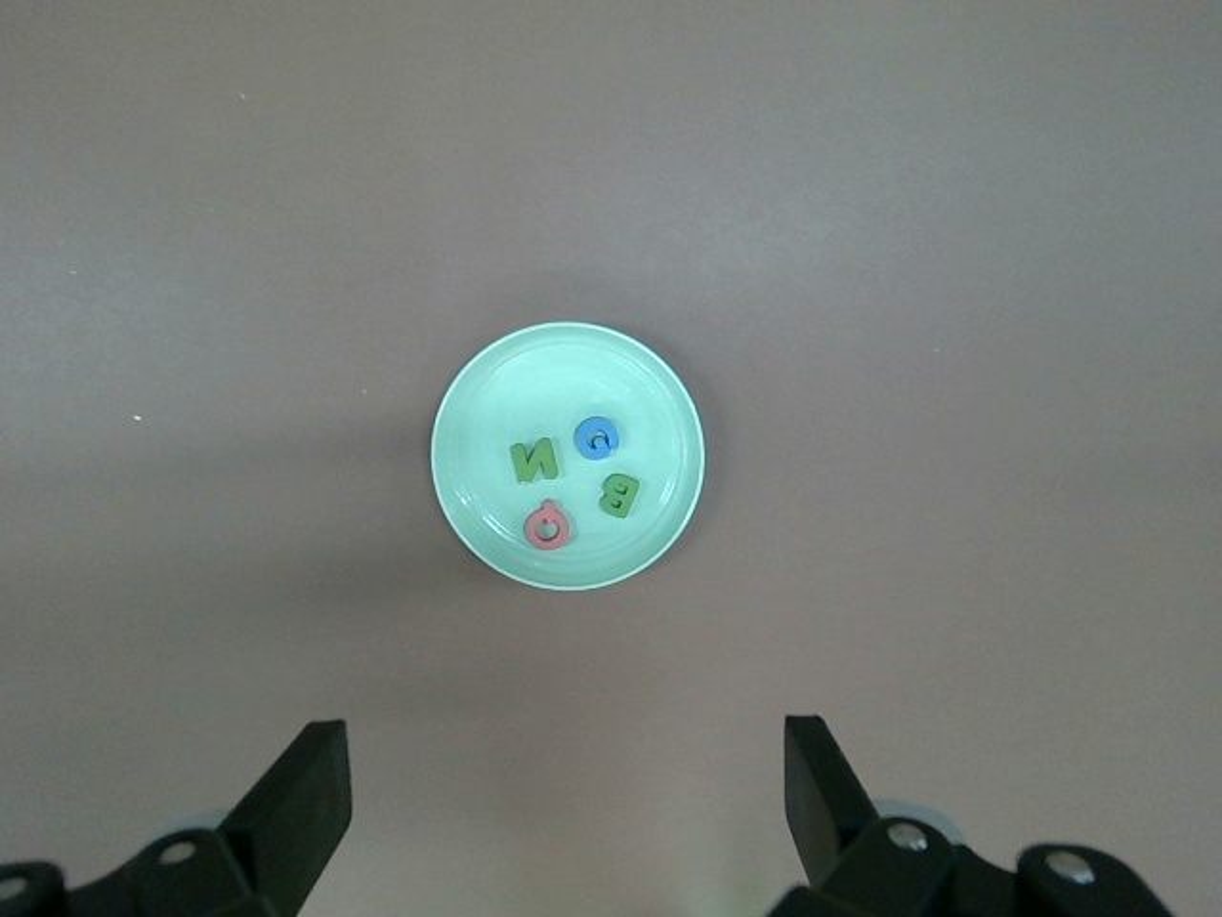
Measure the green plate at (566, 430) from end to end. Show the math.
Physical span ≈ 19.7 cm
Edges: (432, 456), (703, 456)
Span in pixels = 703 − 432 = 271 px
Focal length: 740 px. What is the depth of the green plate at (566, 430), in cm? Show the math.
Distance = focal length × physical span ÷ span in pixels = 740 × 19.7 ÷ 271 = 53.8 cm
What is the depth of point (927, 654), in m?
0.587
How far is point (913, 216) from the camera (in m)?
0.523
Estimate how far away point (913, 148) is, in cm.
51.3
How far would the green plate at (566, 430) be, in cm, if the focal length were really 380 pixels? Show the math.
Distance = focal length × physical span ÷ span in pixels = 380 × 19.7 ÷ 271 = 27.6 cm
